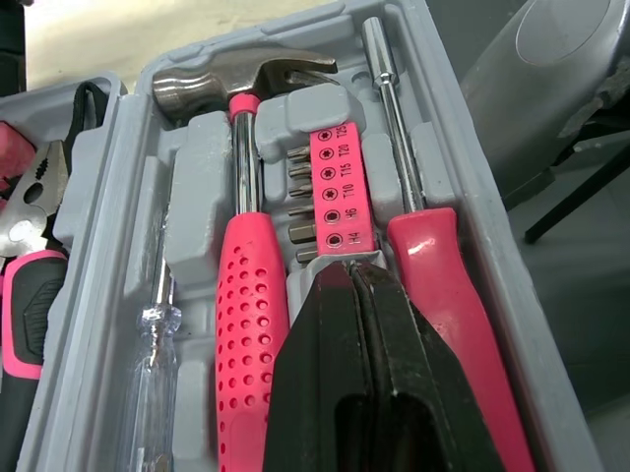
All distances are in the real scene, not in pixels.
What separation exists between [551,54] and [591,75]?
2.6 centimetres

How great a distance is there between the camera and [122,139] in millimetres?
139

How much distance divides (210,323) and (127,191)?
54 mm

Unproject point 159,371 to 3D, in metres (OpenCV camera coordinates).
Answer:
(-0.044, 0.037, 0.107)

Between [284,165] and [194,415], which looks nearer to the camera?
[194,415]

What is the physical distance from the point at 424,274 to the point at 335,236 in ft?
0.089

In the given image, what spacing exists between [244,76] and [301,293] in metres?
0.087

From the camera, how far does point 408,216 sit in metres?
0.106

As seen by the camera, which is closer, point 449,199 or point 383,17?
point 449,199

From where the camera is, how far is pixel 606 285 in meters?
0.750

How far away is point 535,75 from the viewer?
247 millimetres

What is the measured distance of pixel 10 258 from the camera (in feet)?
0.424

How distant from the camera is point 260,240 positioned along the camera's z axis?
0.113m

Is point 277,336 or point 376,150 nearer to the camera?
point 277,336

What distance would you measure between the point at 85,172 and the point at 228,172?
5.3 cm

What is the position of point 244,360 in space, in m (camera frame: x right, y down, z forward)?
(-0.019, 0.032, 0.099)

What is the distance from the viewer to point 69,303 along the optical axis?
4.36 inches

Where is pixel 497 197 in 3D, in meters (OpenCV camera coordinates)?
(0.049, -0.011, 0.106)

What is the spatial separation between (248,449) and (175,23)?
0.202 metres

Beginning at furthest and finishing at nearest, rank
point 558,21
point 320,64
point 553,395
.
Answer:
1. point 558,21
2. point 320,64
3. point 553,395

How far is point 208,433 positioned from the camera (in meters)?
0.099

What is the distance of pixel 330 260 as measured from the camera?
0.107m

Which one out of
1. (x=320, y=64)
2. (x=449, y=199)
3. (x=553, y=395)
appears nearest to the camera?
(x=553, y=395)
